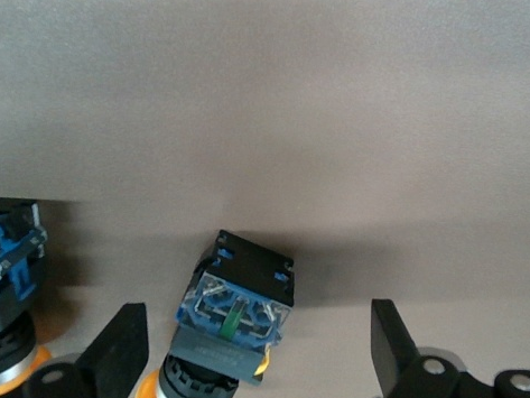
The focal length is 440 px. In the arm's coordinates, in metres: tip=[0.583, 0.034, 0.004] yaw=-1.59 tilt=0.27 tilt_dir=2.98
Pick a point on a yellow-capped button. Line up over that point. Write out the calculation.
Yellow-capped button: pixel (232, 308)
Spot straight below the gripper: (260, 314)
Gap right in the image ~ -0.006 m
Gap up in the image ~ 0.018 m
Image right, in the arm's axes = (cos(yaw), sin(yaw)) = (cos(-1.59), sin(-1.59)) = (-0.019, -1.000)
Image up, in the arm's axes = (-sin(yaw), cos(yaw)) = (1.000, -0.019)
Move = gap right * image right + gap up * image up = -0.006 * (-0.019, -1.000) + 0.018 * (1.000, -0.019) = (0.018, 0.006) m
Target = tip + move = (0.583, 0.034) + (0.018, 0.006) = (0.601, 0.040) m
Length of the move = sqrt(0.018**2 + 0.006**2) = 0.019 m
Lined up before moving (within 0.02 m)? 0.019 < 0.02, so yes
